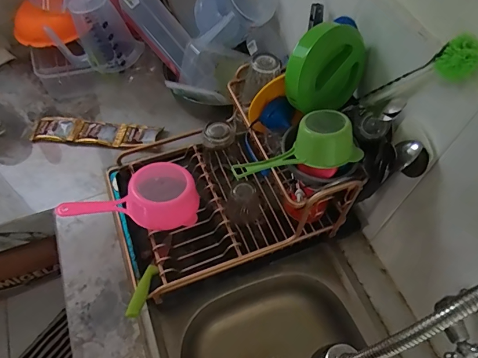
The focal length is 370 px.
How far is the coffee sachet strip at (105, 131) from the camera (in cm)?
85.1
